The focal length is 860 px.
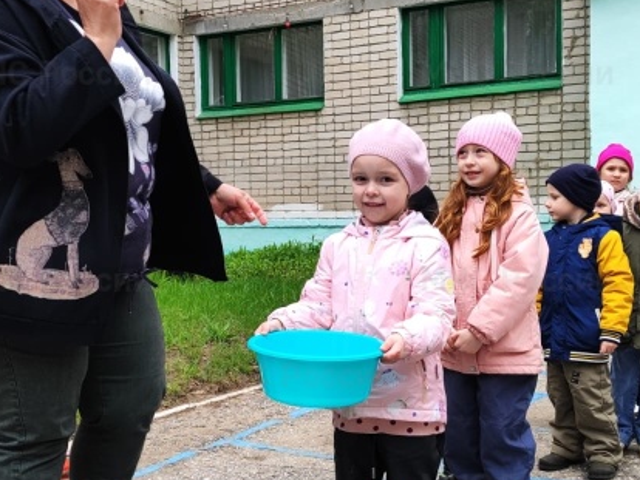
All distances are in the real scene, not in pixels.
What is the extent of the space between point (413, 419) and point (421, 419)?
2cm

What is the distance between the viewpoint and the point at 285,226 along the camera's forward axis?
39.5ft

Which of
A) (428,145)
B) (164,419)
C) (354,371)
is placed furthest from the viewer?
(428,145)

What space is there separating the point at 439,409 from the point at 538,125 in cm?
850

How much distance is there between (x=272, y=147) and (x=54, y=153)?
10.4m

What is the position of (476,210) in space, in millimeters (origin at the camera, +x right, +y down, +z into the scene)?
(595, -110, 3247)

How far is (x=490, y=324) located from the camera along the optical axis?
114 inches

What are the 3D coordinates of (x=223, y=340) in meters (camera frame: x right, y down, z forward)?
(-0.78, 0.82, 6.96)

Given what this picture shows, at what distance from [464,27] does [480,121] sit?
27.6 feet

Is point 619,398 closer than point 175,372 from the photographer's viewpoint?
Yes

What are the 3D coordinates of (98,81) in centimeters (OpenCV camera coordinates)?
(-49, -35, 193)

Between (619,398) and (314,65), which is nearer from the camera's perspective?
(619,398)

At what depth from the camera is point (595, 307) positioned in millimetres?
4074

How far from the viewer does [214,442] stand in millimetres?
4804

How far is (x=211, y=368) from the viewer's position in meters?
6.28

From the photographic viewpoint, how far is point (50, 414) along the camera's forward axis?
2141mm

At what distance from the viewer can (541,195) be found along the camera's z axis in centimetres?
1023

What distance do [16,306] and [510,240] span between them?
5.80ft

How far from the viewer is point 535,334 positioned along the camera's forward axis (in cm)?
313

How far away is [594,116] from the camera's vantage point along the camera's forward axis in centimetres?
929

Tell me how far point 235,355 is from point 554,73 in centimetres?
599

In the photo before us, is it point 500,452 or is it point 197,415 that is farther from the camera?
point 197,415

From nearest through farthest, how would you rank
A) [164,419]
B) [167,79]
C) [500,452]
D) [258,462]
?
[167,79], [500,452], [258,462], [164,419]
